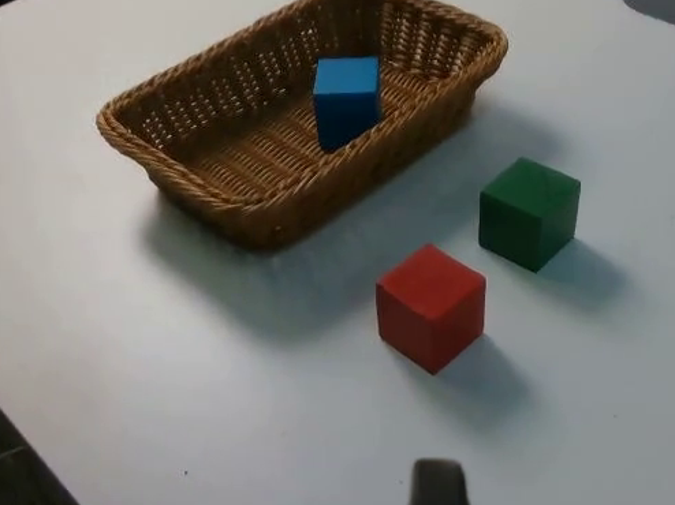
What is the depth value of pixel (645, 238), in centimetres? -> 58.8 cm
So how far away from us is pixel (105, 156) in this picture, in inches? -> 28.2 in
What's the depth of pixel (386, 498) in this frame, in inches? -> 17.8 in
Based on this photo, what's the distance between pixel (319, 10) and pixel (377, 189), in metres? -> 0.197 m
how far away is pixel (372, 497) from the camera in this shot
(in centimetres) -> 45.3 cm
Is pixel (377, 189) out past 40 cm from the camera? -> yes
